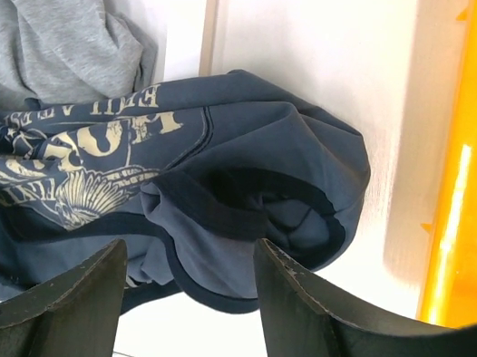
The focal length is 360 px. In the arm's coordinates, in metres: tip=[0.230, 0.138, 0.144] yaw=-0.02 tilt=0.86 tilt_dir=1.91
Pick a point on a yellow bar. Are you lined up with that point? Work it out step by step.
Yellow bar: at (445, 299)
Where the gripper would land if it went straight down: (215, 231)
Gap right in the image: about 0.111 m
Gap up in the image: about -0.035 m
Image right, in the arm's axes = (cos(yaw), sin(yaw)) = (cos(-0.02), sin(-0.02)) = (1.000, -0.020)
Image up, in the arm's axes = (-sin(yaw), cos(yaw)) = (0.020, 1.000)
Move = gap right * image right + gap up * image up = 0.111 * (1.000, -0.020) + (-0.035) * (0.020, 1.000) = (0.110, -0.037) m
New position = tip + move = (0.230, 0.138) + (0.110, -0.037) = (0.340, 0.101) m
Distance to move = sqrt(0.110^2 + (-0.037)^2) = 0.116 m
Lined up (within 0.02 m)? 0.116 >= 0.02, so no
